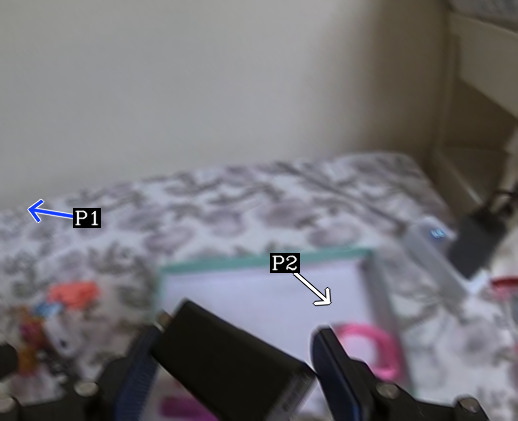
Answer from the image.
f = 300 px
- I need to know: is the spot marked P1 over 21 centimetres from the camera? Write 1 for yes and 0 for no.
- 1
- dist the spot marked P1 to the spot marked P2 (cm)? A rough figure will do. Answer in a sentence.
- The spot marked P2 lies at a distance from the spot marked P1 of about 59 centimetres.
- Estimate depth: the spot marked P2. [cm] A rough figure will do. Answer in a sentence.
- Measured from the camera, the spot marked P2 is 29 centimetres away.
